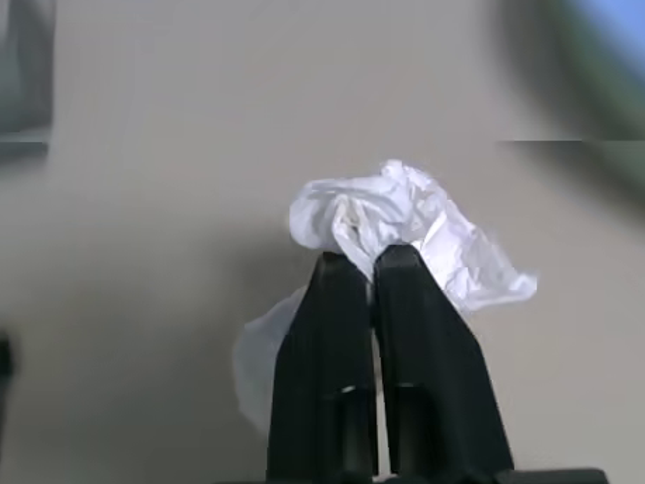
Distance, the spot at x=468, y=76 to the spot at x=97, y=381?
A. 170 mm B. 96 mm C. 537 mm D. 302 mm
A. 170 mm
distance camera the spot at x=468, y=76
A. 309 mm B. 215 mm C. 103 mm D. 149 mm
B. 215 mm
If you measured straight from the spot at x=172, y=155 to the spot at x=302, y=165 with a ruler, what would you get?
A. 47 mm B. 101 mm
A. 47 mm
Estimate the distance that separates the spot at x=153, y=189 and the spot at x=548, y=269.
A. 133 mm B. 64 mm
A. 133 mm
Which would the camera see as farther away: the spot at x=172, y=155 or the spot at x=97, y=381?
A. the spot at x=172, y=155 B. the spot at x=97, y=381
A. the spot at x=172, y=155
